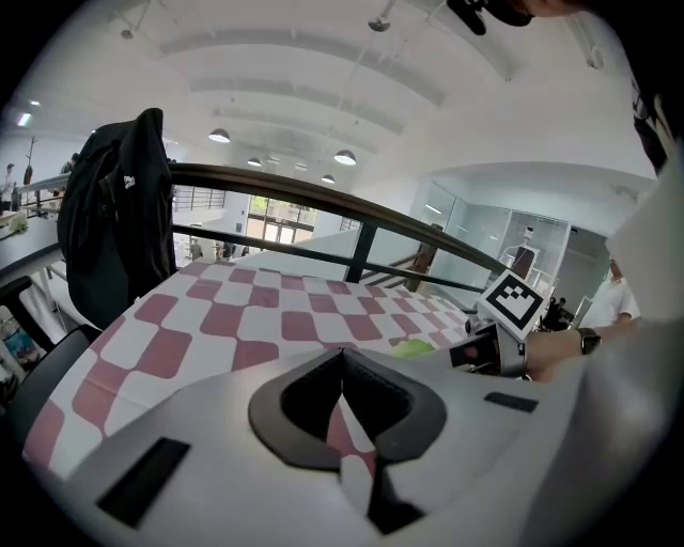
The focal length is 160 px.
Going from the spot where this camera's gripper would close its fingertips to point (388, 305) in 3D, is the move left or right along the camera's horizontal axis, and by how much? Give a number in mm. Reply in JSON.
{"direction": "right", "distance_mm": 140}

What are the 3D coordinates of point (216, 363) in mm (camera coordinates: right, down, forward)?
(-158, 120, 161)

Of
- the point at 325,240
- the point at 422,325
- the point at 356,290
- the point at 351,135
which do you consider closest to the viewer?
the point at 422,325

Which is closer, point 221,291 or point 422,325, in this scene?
point 221,291

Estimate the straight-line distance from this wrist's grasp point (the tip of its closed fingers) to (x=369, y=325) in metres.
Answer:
0.251

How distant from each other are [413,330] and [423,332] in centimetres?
3.4

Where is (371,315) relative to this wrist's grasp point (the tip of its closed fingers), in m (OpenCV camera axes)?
(0.072, 0.057, 0.274)

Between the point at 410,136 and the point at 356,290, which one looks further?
the point at 410,136

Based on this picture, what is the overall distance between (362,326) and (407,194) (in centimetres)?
326.4

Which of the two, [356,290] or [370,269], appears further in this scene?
[370,269]

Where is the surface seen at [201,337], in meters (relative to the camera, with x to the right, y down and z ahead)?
(-0.203, 0.098, 0.185)

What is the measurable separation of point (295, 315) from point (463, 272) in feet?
13.296

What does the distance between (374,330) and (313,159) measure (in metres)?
5.888

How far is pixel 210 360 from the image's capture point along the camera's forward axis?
0.161 meters

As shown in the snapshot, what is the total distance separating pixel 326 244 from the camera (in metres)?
1.942

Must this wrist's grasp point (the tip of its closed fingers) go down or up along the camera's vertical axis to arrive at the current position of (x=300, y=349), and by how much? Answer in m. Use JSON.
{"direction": "down", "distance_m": 0.070}

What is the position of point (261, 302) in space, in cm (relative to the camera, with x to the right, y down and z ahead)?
(-16.0, 6.6, 31.1)

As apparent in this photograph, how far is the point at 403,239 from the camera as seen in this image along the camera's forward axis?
210.1 centimetres

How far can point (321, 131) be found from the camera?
3.503 meters

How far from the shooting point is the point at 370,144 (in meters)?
3.662

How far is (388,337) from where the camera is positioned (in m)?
0.320

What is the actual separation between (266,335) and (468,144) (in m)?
2.868

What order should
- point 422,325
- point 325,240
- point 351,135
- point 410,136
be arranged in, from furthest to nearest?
point 351,135 → point 410,136 → point 325,240 → point 422,325

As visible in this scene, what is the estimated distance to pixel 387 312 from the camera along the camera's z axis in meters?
0.418

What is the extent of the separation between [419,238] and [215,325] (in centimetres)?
71.5

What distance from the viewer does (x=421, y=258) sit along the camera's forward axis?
7.376ft

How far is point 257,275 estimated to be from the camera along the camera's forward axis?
40.9 cm
